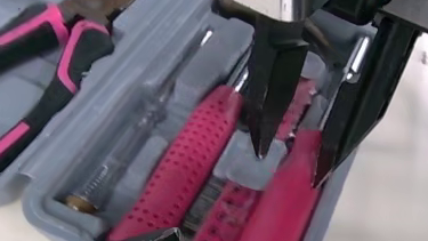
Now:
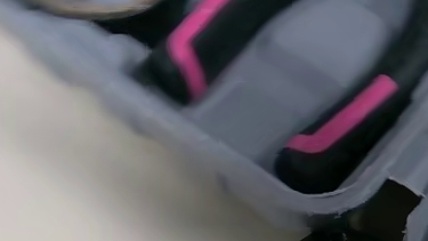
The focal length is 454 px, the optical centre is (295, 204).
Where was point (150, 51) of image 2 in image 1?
out of view
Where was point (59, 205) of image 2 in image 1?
out of view
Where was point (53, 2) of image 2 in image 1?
out of view
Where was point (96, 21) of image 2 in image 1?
out of view
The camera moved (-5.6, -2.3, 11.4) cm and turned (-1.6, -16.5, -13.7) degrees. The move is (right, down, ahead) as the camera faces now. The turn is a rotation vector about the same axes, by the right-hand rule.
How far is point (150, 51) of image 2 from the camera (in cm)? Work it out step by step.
Same point in image 1: out of view, so can't triangulate
Estimated depth ≈ 10.5 cm
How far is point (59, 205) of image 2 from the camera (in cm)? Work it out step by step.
Same point in image 1: out of view, so can't triangulate
Estimated depth ≈ 9.9 cm
